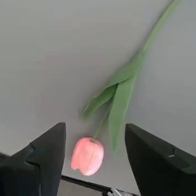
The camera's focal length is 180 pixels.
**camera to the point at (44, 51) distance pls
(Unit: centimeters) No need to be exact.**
roughly 18 cm

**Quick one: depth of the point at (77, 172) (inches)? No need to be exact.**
roughly 10 in

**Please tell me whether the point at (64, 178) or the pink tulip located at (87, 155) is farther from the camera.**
the point at (64, 178)

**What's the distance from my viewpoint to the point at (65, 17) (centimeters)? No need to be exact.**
roughly 17 cm

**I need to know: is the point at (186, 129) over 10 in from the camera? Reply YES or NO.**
NO

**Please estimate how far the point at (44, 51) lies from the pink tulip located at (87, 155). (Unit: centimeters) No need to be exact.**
roughly 13 cm

